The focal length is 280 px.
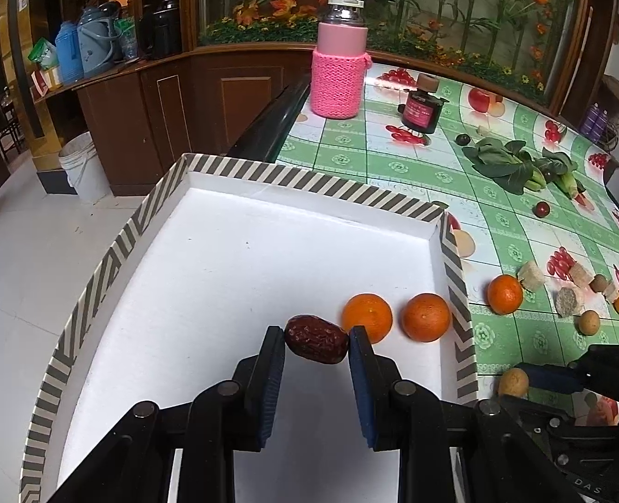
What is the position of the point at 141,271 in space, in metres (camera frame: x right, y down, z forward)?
(-0.119, 0.013, 0.176)

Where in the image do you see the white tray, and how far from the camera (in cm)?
(219, 254), 19.7 cm

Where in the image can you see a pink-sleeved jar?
(339, 62)

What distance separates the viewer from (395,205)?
0.717 ft

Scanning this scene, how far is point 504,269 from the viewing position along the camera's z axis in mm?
224

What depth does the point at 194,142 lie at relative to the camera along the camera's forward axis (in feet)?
4.311

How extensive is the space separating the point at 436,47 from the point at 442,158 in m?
1.035

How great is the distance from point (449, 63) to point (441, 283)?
1.256 metres

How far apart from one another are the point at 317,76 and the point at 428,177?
0.207 meters

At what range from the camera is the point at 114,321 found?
14.9 centimetres

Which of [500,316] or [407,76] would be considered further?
[407,76]

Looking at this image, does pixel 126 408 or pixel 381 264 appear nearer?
pixel 126 408

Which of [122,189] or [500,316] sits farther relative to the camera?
[122,189]

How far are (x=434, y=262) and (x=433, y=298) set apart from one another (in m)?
0.058

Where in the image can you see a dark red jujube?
(315, 340)

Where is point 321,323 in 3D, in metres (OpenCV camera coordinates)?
(0.005, 0.031, 0.119)

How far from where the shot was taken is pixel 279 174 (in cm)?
22.0

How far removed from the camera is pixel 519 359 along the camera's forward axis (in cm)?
16.5

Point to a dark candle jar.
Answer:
(420,110)

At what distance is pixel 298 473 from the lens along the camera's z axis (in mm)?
115

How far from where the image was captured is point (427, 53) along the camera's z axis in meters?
0.940
